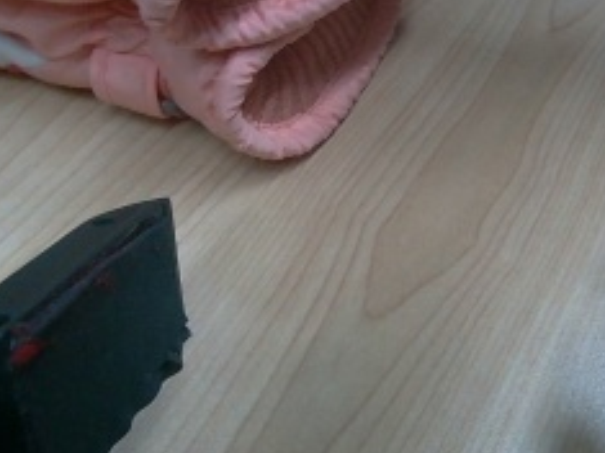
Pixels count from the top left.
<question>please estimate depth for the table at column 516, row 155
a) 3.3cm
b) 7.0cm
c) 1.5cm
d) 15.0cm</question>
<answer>d</answer>
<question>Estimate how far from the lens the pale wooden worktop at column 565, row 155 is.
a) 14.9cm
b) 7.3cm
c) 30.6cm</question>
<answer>a</answer>
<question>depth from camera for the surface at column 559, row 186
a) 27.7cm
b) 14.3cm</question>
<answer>b</answer>
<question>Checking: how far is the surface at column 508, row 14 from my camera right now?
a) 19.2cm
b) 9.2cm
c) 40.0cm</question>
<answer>a</answer>
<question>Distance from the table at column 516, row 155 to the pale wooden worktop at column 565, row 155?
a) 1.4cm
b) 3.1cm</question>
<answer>a</answer>
